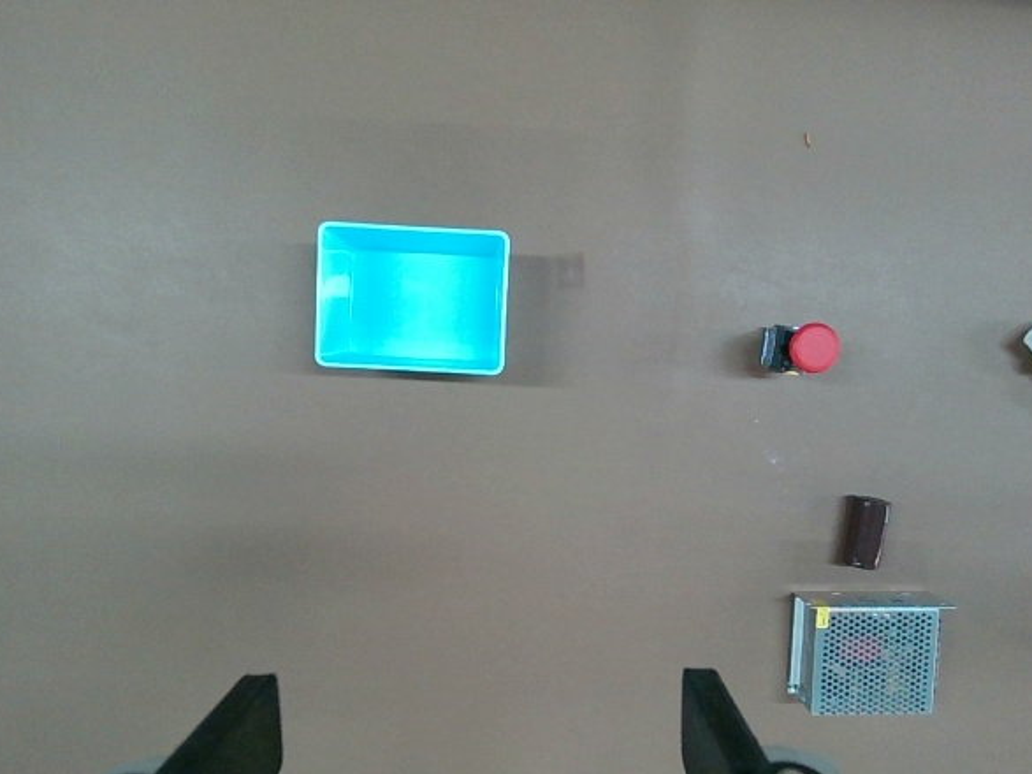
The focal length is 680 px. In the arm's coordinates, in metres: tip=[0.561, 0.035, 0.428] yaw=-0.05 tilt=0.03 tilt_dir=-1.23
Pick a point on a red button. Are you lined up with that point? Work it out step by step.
Red button: at (813, 347)
Where the gripper would land: (511, 445)
Offset right in the picture ≈ 0.232 m
Offset up in the picture ≈ 0.082 m
Picture right, in the arm's axes = (cos(yaw), sin(yaw)) = (cos(-0.05), sin(-0.05)) = (0.999, -0.050)
Picture up, in the arm's axes = (-sin(yaw), cos(yaw)) = (0.050, 0.999)
Move = offset right · picture right + offset up · picture up = 0.232 · (0.999, -0.050) + 0.082 · (0.050, 0.999) = (0.236, 0.070) m
Target = tip + move = (0.561, 0.035) + (0.236, 0.070) = (0.797, 0.105) m
Distance to move = √(0.236² + 0.070²) = 0.246 m
Lined up (within 0.02 m)? 0.246 ≥ 0.02, so no
